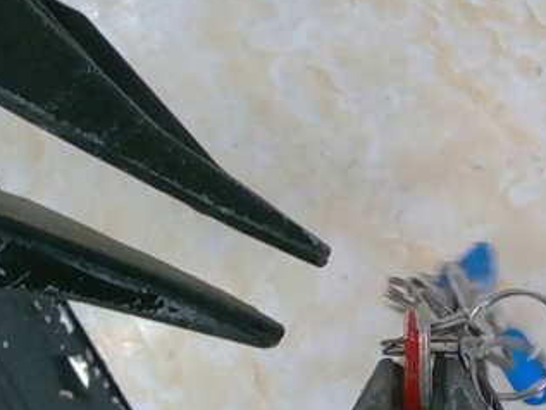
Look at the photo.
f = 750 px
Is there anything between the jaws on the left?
No, those jaws are open and empty.
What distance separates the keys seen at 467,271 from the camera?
approximately 41.2 centimetres
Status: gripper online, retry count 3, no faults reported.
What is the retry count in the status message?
3 retries
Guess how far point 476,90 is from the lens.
approximately 42.1 centimetres
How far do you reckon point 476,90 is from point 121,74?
approximately 29.8 centimetres
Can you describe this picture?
Dark gripper jaws reach in from the left over a pale mottled surface, with a bunch of metal items on rings, some blue and red, at the lower right.
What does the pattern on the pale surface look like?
Mottled, like marble
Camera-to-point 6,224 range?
approximately 12.5 centimetres
